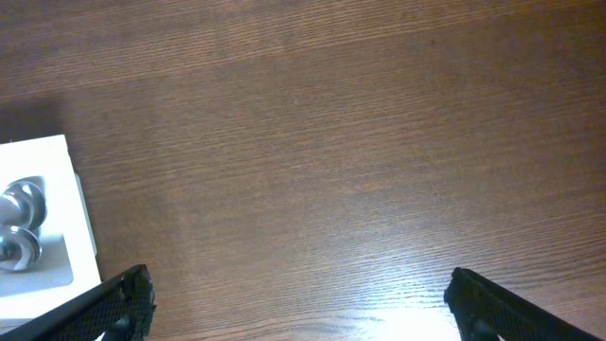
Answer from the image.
Distance of the metal utensil near (20, 242) from the gripper fingertips, in cm? No need to be exact. 28
